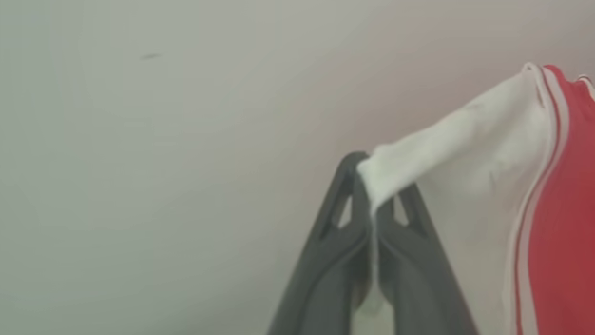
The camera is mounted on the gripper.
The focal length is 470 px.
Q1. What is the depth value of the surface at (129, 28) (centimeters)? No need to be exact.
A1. That's 33 centimeters.

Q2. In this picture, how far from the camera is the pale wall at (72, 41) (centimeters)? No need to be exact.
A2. Close to 33 centimeters.

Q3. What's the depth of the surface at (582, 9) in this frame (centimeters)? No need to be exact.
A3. Looks like 32 centimeters.

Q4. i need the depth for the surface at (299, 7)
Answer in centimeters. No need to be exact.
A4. It's about 32 centimeters away.

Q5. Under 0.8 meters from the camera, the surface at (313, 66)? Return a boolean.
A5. true

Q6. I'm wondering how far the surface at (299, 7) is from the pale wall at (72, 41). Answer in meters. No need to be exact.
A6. Straight line: 0.15 meters.

